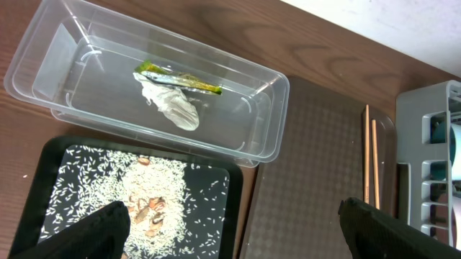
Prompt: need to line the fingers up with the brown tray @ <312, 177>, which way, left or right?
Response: Right, no doubt.

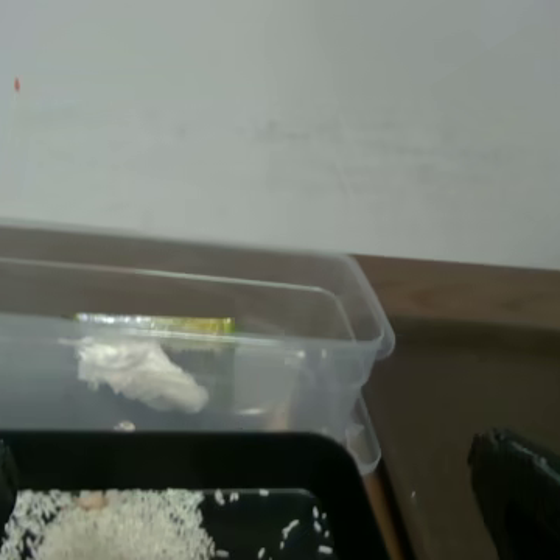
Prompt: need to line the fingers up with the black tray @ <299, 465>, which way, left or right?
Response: Right, no doubt.

